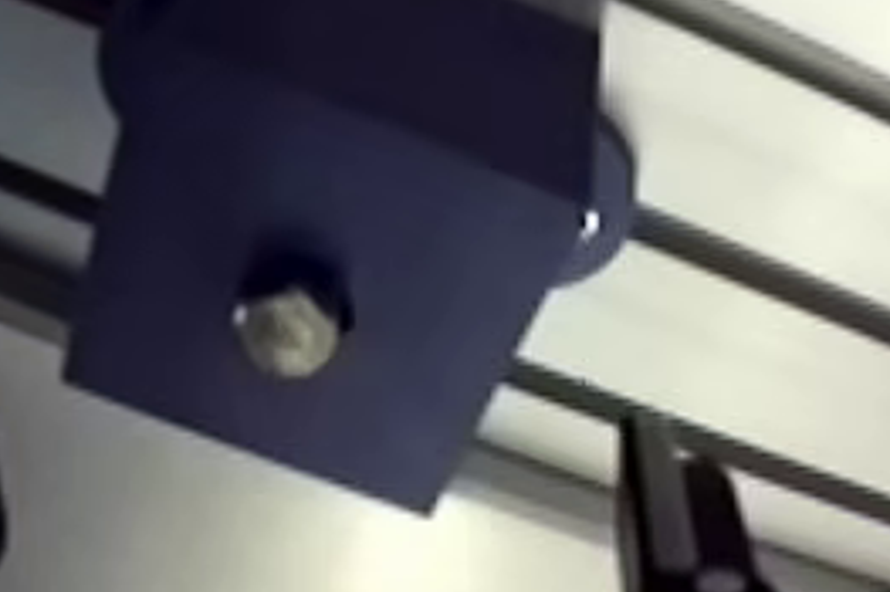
With scissors working down from the picture's top, which of the shiny bolt at (289, 326) or the dark blue block at (350, 99) do they reach first?
Answer:
the dark blue block
Is the arm more likely to bump nearby things while moving the dark blue block at (350, 99) than while moving the shiny bolt at (289, 326)?
Answer:
yes
